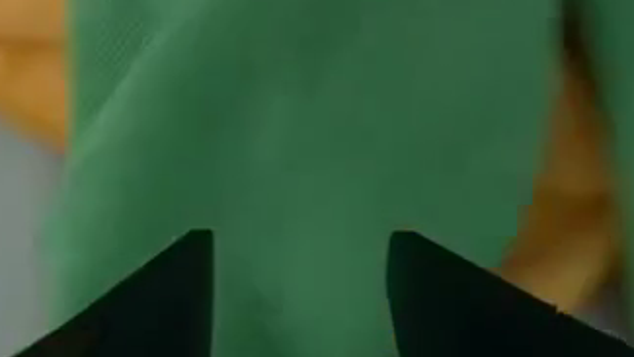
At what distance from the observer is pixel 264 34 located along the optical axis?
0.126 metres

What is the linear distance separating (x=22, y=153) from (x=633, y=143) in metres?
0.163

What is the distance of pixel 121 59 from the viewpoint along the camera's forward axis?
0.138 meters

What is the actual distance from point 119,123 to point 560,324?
90 millimetres

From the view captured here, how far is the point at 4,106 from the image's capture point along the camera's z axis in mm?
181

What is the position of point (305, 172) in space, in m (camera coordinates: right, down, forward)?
(-0.003, -0.001, 0.131)

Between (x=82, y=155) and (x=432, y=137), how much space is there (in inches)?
2.89

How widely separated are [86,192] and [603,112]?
0.117 m

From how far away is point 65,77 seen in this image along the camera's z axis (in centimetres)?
17.9

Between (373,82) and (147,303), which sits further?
(373,82)

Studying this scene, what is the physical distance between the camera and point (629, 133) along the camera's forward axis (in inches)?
5.70

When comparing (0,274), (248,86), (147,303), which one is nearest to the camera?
(147,303)

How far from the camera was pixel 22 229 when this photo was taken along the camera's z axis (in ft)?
0.582

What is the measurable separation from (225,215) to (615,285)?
0.296ft

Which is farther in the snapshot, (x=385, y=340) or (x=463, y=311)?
(x=385, y=340)

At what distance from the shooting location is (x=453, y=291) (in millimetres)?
83

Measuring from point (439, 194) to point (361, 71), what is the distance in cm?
3.0

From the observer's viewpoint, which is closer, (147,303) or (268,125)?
(147,303)

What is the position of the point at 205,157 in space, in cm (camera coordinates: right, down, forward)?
(-2.3, -0.4, 12.9)

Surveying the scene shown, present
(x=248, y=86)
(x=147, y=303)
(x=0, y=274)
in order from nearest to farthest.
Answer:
(x=147, y=303) < (x=248, y=86) < (x=0, y=274)

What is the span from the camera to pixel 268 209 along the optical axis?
131 mm

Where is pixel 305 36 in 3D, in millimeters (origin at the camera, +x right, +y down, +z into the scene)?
(-3, -29, 127)

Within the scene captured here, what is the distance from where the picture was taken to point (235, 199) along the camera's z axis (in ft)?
0.429
